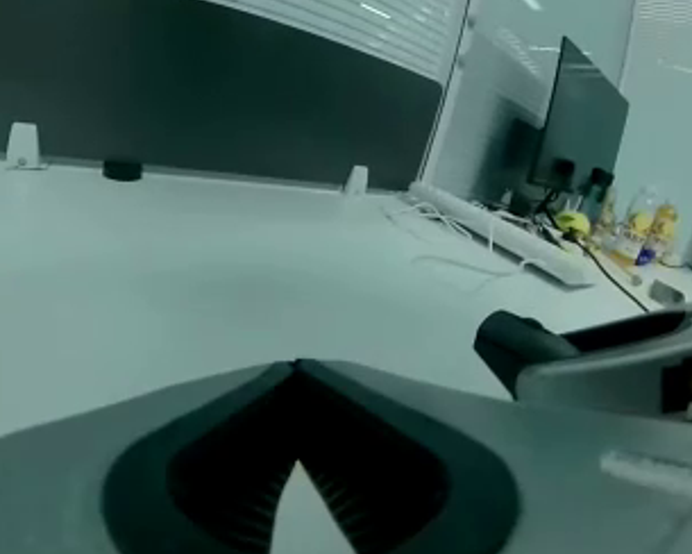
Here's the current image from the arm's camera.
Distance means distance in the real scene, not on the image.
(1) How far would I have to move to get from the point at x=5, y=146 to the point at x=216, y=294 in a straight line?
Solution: 35.8 centimetres or so.
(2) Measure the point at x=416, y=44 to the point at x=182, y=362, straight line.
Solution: The distance is about 66.8 centimetres.
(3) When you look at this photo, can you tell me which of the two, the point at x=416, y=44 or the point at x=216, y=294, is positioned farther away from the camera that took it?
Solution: It's the point at x=416, y=44.
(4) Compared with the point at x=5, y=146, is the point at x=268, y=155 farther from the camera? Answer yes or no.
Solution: yes
